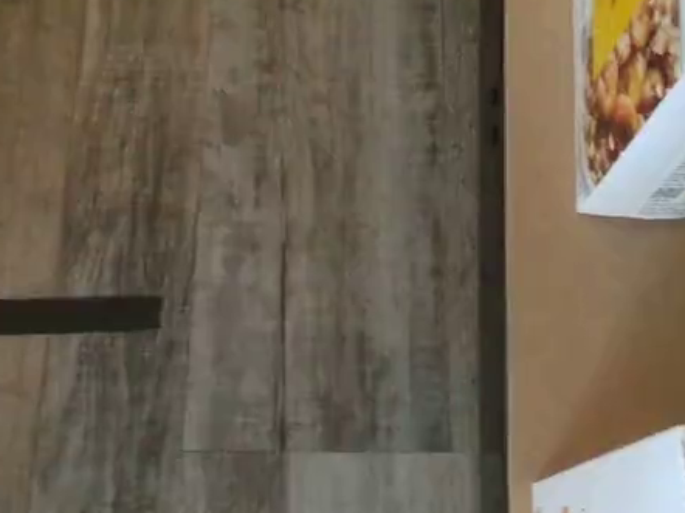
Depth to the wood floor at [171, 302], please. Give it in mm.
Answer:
490
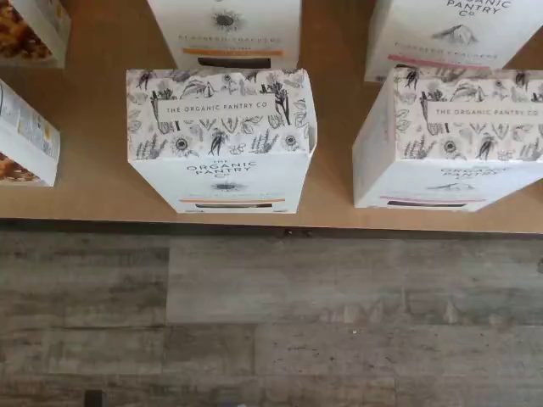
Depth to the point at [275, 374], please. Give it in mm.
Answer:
548
